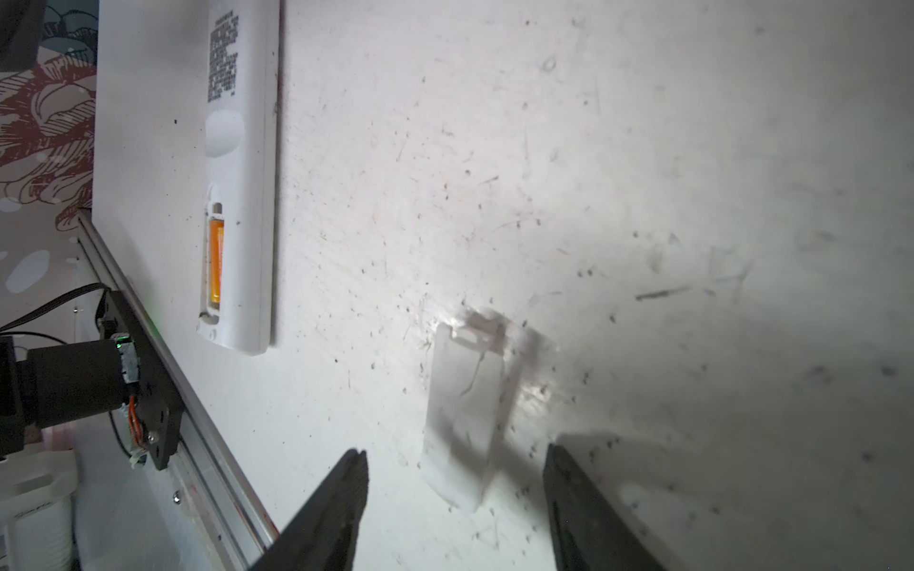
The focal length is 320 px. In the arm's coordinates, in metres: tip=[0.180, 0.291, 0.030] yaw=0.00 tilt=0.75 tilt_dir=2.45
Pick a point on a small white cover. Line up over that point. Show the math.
Small white cover: pixel (464, 410)
Where the gripper would land: (478, 441)
Error right in the image ≈ -0.005 m
Error up in the image ≈ 0.009 m
Image right, in the arm's axes = (cos(yaw), sin(yaw)) = (cos(0.00), sin(0.00)) = (1.000, 0.000)
Image up, in the arm's axes = (-sin(yaw), cos(yaw)) = (0.000, 1.000)
Move = error right · image right + error up · image up = -0.005 · (1.000, 0.000) + 0.009 · (0.000, 1.000) = (-0.005, 0.009) m
New position = tip + move = (0.180, 0.291) + (-0.005, 0.009) = (0.175, 0.300) m
Length of the move = √((-0.005)² + 0.009²) = 0.010 m
Lined up to begin with (within 0.02 m)? 0.010 < 0.02, so yes
